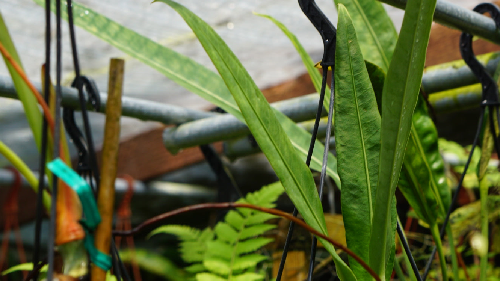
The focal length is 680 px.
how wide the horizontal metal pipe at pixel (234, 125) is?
Somewhere near 2.7 cm.
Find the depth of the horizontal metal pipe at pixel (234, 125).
About 78.4 cm.
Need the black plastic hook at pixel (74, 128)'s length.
I'd say 8.1 cm.
